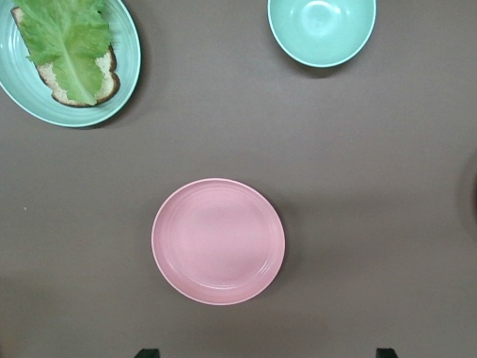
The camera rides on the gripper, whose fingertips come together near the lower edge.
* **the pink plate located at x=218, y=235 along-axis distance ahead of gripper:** 15.7 inches
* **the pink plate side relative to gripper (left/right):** Left
